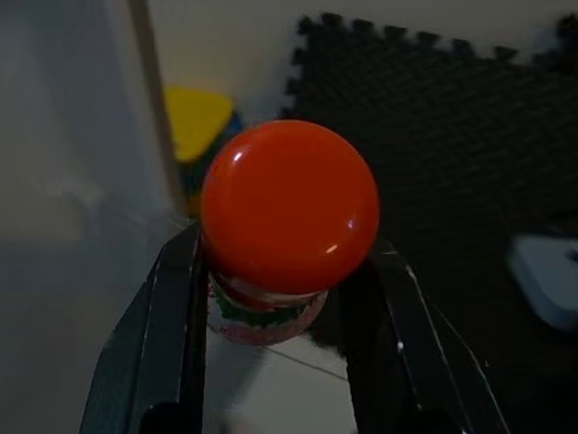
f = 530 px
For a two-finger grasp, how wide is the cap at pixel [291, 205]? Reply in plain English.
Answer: The true width of the cap at pixel [291, 205] is 28 mm.
